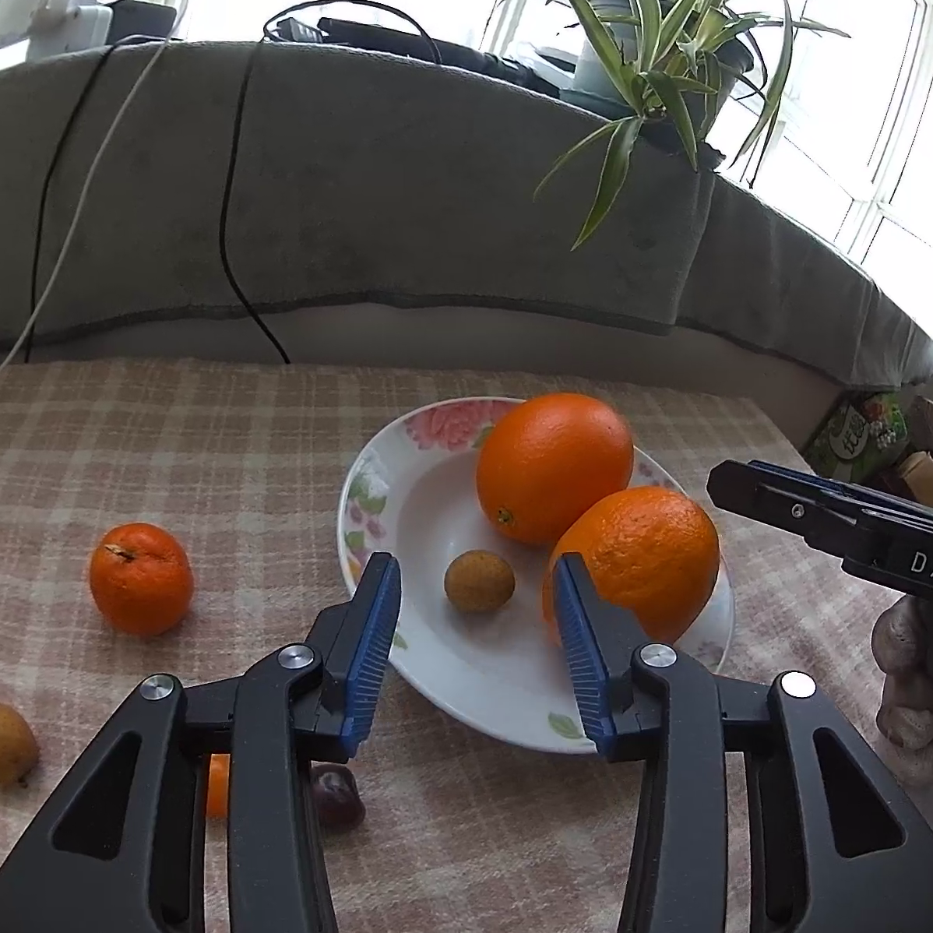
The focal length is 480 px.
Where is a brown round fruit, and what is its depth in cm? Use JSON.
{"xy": [479, 579], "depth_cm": 17.3}
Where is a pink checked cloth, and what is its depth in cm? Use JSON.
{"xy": [484, 836], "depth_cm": 11.9}
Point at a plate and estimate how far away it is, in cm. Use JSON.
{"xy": [492, 671], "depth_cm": 16.0}
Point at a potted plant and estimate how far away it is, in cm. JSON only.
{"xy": [661, 63], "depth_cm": 14.2}
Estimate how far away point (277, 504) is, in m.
0.204
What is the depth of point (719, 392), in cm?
48.9
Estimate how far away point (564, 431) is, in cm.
19.2
